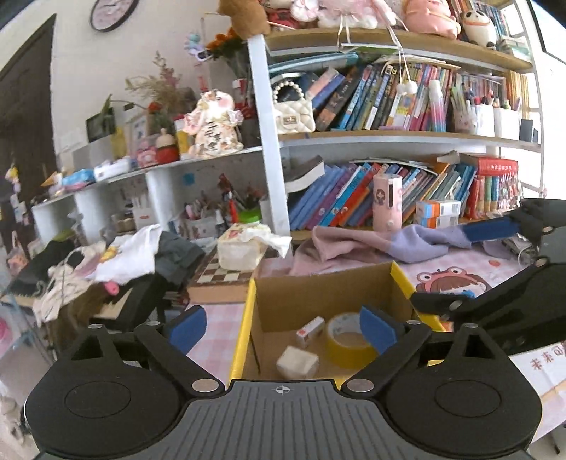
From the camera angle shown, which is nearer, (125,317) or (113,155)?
(125,317)

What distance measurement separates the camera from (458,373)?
5.6 centimetres

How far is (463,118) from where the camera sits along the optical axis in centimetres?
56.4

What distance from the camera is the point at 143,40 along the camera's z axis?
0.717 meters

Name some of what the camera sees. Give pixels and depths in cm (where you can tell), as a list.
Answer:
- yellow tape roll (345,340)
- pink cloth (354,244): 63.1 cm
- tissue box (244,248): 55.0 cm
- cardboard box (318,288): 41.6 cm
- white sponge block (297,362): 34.3 cm
- pink bottle (387,202): 65.0 cm

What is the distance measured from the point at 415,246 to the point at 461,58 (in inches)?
25.78

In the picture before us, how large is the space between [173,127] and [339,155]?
55.1cm

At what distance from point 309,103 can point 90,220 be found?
93.2 centimetres

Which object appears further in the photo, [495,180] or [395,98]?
[495,180]

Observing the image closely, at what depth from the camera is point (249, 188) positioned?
0.892m

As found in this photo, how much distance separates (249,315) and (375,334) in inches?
9.73

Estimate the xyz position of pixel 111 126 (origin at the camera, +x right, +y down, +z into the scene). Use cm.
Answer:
(-73.2, -50.2, 86.2)

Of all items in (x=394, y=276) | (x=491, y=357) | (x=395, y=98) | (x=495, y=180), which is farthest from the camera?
(x=495, y=180)

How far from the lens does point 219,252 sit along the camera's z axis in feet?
1.846

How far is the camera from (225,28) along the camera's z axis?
0.690 meters

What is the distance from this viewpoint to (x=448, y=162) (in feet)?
2.374

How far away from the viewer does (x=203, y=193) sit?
961mm

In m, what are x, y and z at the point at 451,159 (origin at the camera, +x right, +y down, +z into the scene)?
(0.559, -0.282, 0.719)
